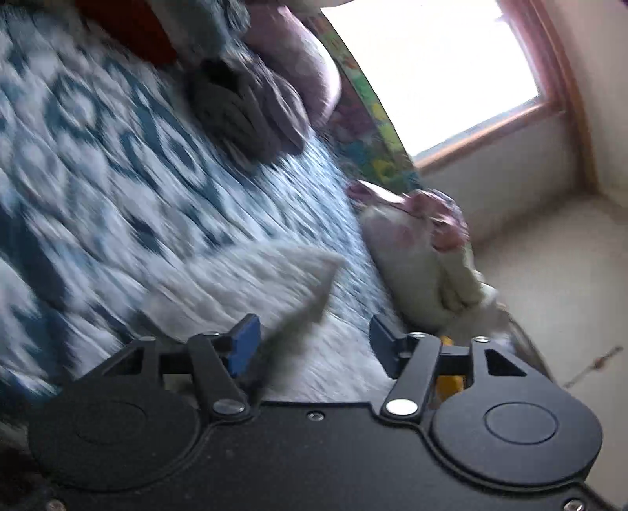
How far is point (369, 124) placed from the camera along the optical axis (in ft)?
5.483

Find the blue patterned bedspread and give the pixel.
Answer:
(98, 169)

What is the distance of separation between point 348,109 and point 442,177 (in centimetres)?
77.5

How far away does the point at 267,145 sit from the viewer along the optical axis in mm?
438

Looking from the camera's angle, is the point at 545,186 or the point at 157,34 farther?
the point at 545,186

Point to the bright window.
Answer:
(432, 67)

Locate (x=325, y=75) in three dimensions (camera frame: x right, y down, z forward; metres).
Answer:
(0.045, -0.759, 1.095)

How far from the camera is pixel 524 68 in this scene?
1396 mm

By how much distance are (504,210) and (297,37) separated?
6.109 ft

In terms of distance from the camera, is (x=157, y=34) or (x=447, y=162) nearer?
(x=157, y=34)

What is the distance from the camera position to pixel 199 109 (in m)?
0.338

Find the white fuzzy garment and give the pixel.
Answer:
[251, 283]

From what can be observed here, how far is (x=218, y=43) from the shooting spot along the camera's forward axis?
0.290m

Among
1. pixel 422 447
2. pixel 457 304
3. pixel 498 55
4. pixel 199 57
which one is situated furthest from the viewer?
pixel 498 55

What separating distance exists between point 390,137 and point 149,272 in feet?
5.821

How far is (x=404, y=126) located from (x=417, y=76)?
0.365 m

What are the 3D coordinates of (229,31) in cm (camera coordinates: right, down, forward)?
(-11.3, -29.1, 29.1)

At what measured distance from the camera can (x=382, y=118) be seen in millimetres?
1632

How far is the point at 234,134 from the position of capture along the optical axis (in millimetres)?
401

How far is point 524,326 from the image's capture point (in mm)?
1312
